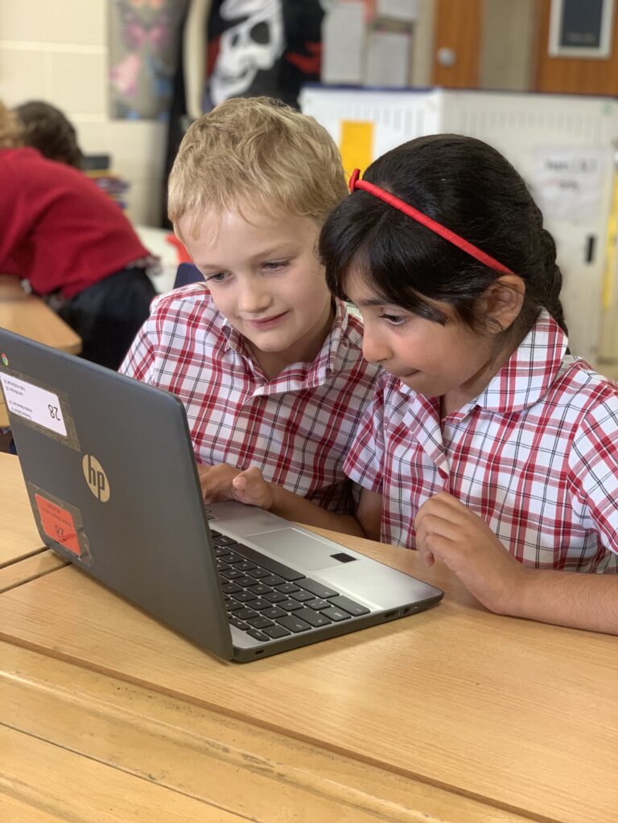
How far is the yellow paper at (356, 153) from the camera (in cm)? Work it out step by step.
Endpoints: (350, 120), (348, 179)
True size ≈ 18.1 cm
Size in pixels = √((350 − 348)² + (179 − 120)²) = 59 px
Focal length ≈ 1070 px
Depth = focal length × true size / size in pixels = 1070 × 18.1 / 59 = 328.3 cm
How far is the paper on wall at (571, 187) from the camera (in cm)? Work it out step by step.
Endpoints: (531, 172), (610, 172)
True size ≈ 24.8 cm
Size in pixels = 610 − 531 = 79 px
Depth = focal length × true size / size in pixels = 1070 × 24.8 / 79 = 335.9 cm
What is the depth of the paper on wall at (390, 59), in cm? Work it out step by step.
Endpoints: (387, 32), (387, 88)
True size ≈ 24.9 cm
Size in pixels = 88 − 32 = 56 px
Depth = focal length × true size / size in pixels = 1070 × 24.9 / 56 = 475.8 cm
